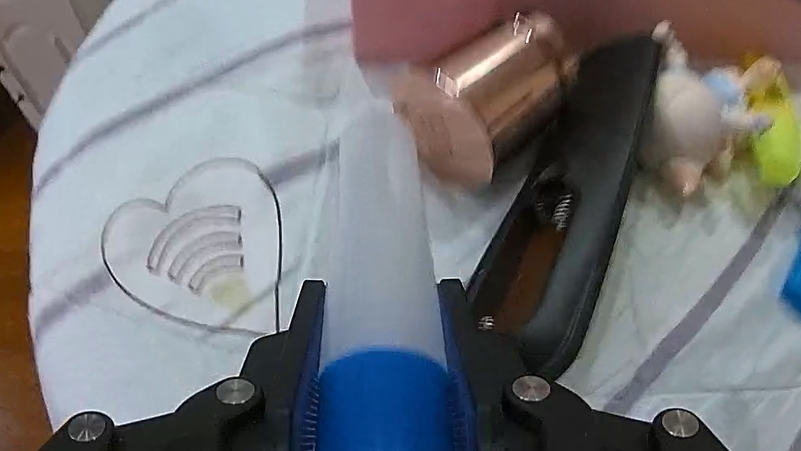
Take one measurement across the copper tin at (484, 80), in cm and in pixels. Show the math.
True size ≈ 3.6 cm
Endpoints: (466, 44), (518, 146)
Apparent size = √((518 - 466)² + (146 - 44)²) = 114 px
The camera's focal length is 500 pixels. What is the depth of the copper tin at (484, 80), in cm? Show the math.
Depth = focal length × true size / apparent size = 500 × 3.6 / 114 = 15.8 cm
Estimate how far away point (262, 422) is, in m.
0.07
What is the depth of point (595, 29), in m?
0.20
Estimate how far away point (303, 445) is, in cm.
7.1
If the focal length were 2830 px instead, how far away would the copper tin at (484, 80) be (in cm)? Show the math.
Depth = focal length × true size / apparent size = 2830 × 3.6 / 114 = 89.4 cm
